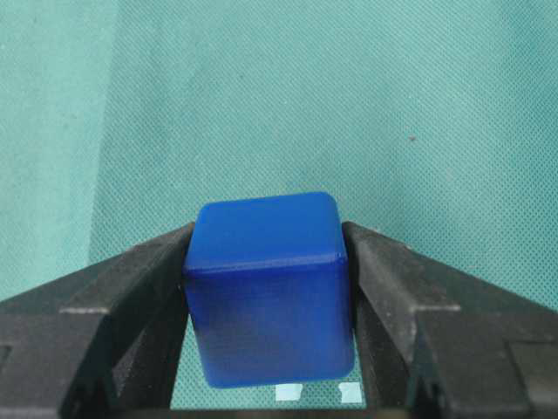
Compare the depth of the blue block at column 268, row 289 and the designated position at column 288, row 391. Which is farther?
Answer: designated position
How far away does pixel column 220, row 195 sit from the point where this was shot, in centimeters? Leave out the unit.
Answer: 21.4
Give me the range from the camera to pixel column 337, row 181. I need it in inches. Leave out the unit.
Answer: 8.4
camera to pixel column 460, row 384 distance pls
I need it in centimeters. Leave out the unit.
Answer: 7.8
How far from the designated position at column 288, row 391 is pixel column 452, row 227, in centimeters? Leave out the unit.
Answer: 8.3
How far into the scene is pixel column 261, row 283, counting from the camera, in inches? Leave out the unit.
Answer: 5.2
